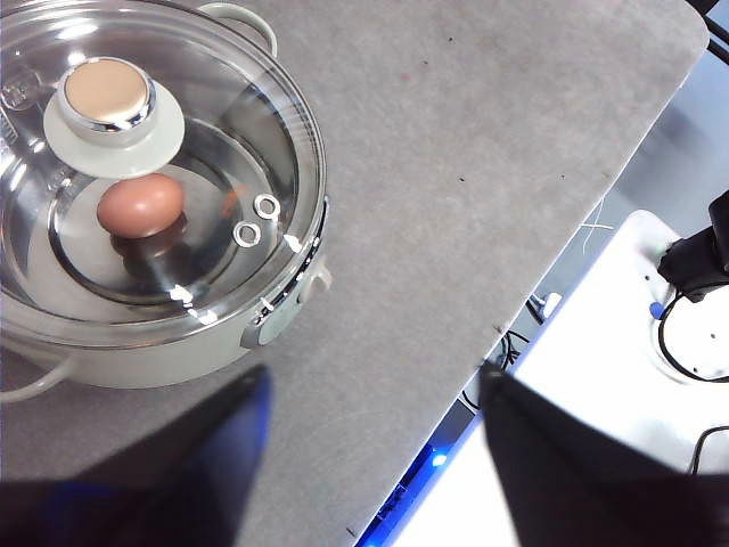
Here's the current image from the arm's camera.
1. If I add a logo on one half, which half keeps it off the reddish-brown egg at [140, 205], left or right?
right
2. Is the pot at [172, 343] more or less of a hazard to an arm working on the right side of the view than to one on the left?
less
